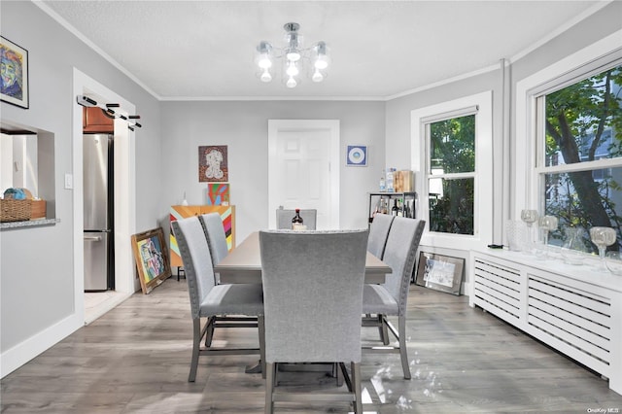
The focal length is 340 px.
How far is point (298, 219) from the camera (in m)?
3.01
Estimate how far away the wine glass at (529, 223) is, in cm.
295.5
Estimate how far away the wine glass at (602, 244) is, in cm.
217.0
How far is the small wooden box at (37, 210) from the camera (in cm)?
240.8
